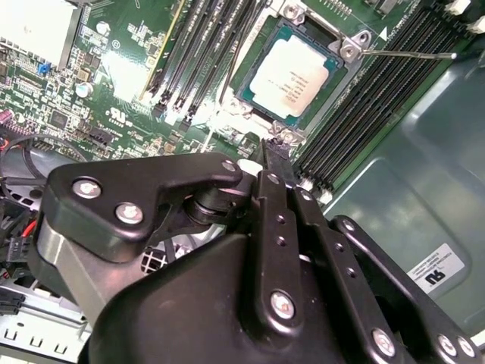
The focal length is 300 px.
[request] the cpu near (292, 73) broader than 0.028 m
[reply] yes
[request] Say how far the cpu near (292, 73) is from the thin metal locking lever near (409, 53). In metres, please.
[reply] The real-world distance between the cpu near (292, 73) and the thin metal locking lever near (409, 53) is approximately 0.070 m.
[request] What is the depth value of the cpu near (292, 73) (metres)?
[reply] The z-distance from the camera to the cpu near (292, 73) is 0.199 m.
